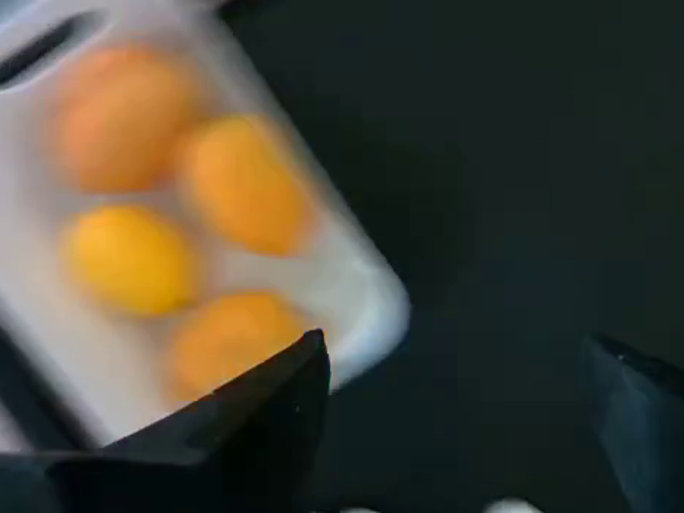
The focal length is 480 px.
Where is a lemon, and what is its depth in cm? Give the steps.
Position in the image: (126, 248)
Endpoints: (108, 302), (160, 215)
Apparent size = sqrt((160 - 108)^2 + (302 - 215)^2) = 101 px
Real size: about 5.1 cm
Depth = focal length * real size / apparent size = 480 * 5.1 / 101 = 24.2 cm
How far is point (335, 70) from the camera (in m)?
0.281
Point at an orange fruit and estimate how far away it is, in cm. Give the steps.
Position in the image: (243, 186)
Endpoints: (208, 124), (280, 254)
Apparent size = sqrt((280 - 208)^2 + (254 - 124)^2) = 149 px
Real size: about 7.4 cm
Depth = focal length * real size / apparent size = 480 * 7.4 / 149 = 23.8 cm
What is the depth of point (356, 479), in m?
0.305
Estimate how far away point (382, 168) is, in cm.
28.7
